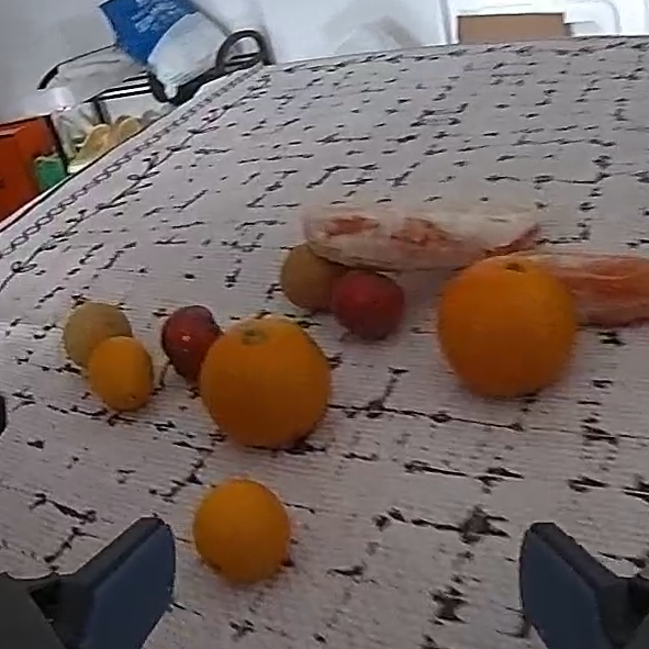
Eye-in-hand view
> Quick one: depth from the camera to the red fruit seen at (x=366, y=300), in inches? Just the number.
10
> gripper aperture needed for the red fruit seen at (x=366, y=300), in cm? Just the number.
2
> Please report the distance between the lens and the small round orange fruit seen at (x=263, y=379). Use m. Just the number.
0.21
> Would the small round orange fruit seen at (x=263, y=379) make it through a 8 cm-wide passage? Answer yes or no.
yes
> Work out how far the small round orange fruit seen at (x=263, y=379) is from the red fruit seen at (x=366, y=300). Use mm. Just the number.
54
